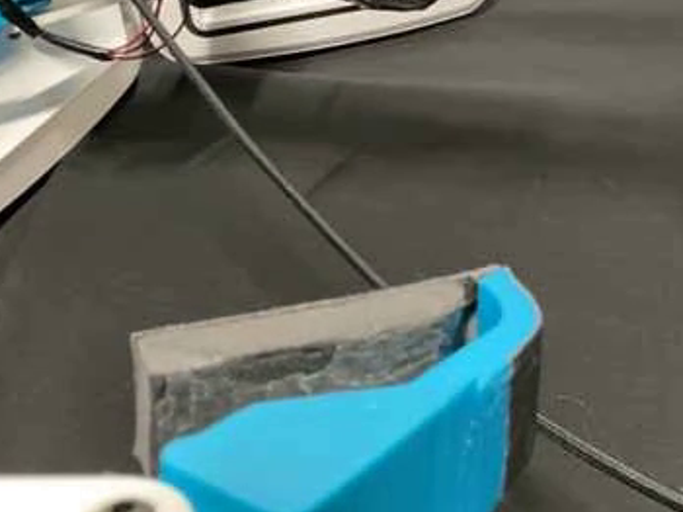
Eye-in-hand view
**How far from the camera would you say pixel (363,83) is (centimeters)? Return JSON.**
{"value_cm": 55.2}

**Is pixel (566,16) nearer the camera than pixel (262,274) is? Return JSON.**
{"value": false}

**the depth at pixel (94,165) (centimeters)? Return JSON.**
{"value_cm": 48.6}

